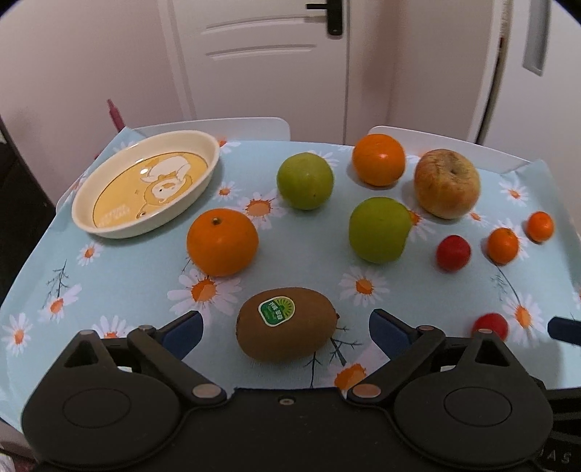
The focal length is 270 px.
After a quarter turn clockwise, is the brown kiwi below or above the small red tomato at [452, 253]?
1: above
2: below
1

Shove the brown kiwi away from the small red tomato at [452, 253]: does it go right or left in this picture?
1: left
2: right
1

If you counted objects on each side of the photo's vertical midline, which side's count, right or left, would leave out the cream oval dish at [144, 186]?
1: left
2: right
2

